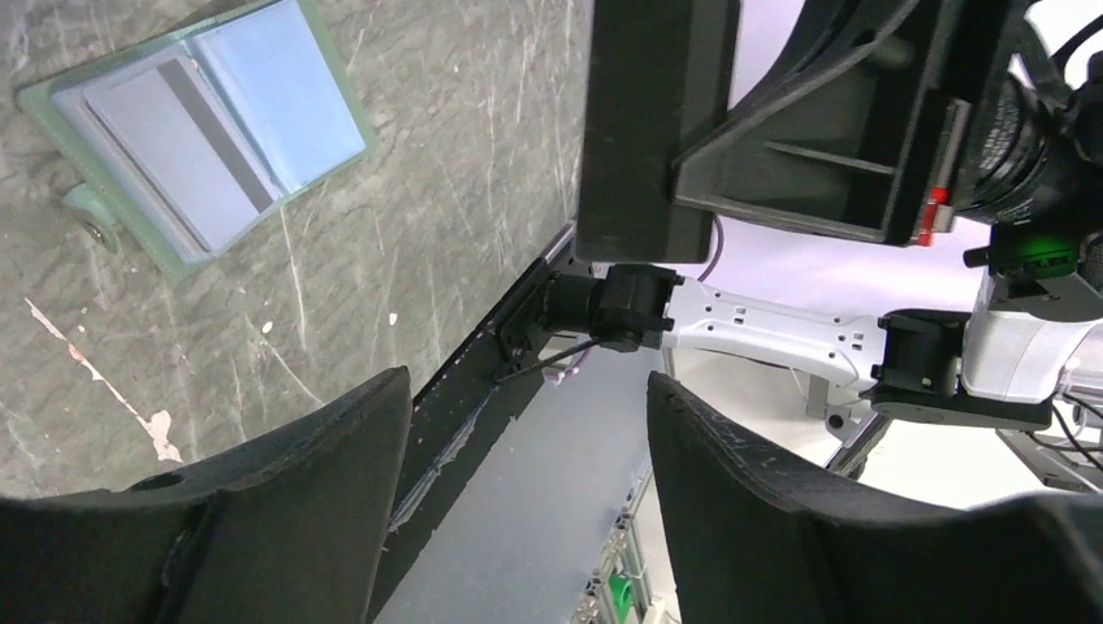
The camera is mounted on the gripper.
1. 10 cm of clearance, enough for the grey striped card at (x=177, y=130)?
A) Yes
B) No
A
